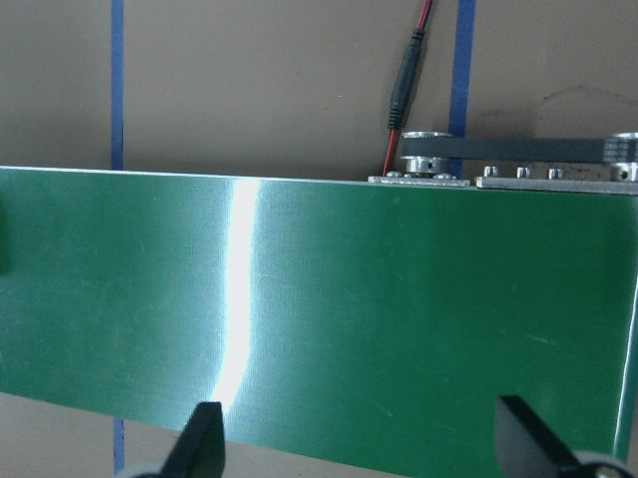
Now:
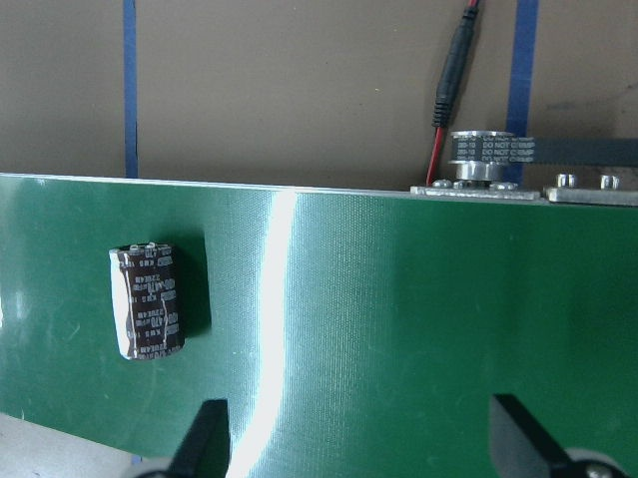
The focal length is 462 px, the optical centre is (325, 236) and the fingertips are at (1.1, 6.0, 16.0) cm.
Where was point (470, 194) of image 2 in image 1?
[416, 182]
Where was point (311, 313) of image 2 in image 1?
[273, 287]
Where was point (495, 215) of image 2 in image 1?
[433, 198]
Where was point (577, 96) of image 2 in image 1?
[504, 105]
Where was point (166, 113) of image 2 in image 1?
[150, 113]
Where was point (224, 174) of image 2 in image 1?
[201, 167]
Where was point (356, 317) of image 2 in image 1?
[316, 291]
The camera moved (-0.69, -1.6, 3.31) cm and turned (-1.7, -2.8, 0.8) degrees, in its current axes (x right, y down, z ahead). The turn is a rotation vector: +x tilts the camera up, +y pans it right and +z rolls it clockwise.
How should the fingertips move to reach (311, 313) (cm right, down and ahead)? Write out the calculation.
Match in image 1: (273, 287)
Lens distortion: small
Without the rotation = (273, 287) rotated by (1.7, 2.8, -0.8) degrees = (296, 274)
Parallax in y = 274 - 313 = -39 px
Pixels from centre = 274 - 236 = 38 px
Depth = (focal length * move down - pixels from centre * move ahead) / parallax = (462 * (-1.6) - 38 * 3.31) / (-39) = (-739.2 - 125.78) / (-39) = -864.98 / (-39) = 22.2 cm
Right of the camera = (x - centre x) * depth / focal length = (311 - 325) * 22.2 / 462 = -0.7 cm
Down from the camera = (y - centre y) * depth / focal length = (313 - 236) * 22.2 / 462 = 3.7 cm
Offset = (right, down, depth) - fingertips = (-0.7, 3.7, 22.2) - (1.1, 6.0, 16.0) = (-1.8, -2.3, 6.2) cm
Between the fingers? no
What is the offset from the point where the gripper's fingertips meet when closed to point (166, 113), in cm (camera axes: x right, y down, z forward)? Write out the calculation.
Match in image 1: (150, 113)
Lens distortion: small
Without the rotation = (150, 113) rotated by (1.7, 2.8, -0.8) degrees = (172, 103)
Parallax in y = 103 - 113 = -10 px
Pixels from centre = 103 - 236 = -133 px
Depth = (focal length * move down - pixels from centre * move ahead) / parallax = (462 * (-1.6) - (-133) * 3.31) / (-10) = (-739.2 - (-440.23)) / (-10) = -298.97 / (-10) = 29.9 cm
Right of the camera = (x - centre x) * depth / focal length = (166 - 325) * 29.9 / 462 = -10.3 cm
Down from the camera = (y - centre y) * depth / focal length = (113 - 236) * 29.9 / 462 = -8.0 cm
Offset = (right, down, depth) - fingertips = (-10.3, -8.0, 29.9) - (1.1, 6.0, 16.0) = (-11.4, -14.0, 13.9) cm
Between the fingers? no
